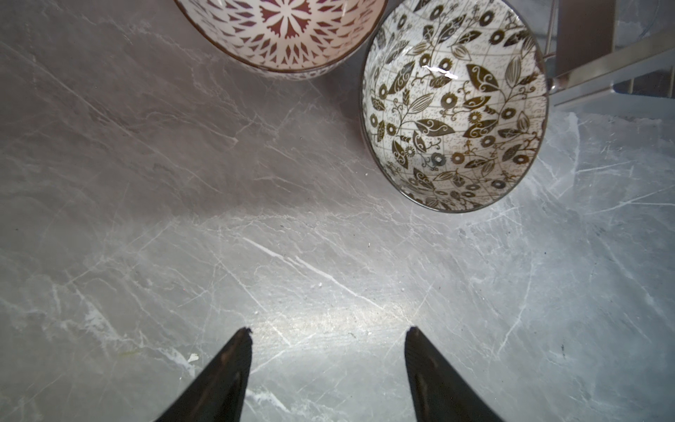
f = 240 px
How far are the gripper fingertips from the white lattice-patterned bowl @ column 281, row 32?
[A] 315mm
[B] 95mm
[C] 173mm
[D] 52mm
C
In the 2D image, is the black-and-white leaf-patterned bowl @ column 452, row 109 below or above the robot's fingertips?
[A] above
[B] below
A
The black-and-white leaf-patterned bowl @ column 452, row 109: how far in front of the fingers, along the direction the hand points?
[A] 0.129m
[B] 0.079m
A
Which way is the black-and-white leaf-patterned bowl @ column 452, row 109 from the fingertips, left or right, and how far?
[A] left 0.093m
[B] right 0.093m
B
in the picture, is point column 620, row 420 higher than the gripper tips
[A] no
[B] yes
A
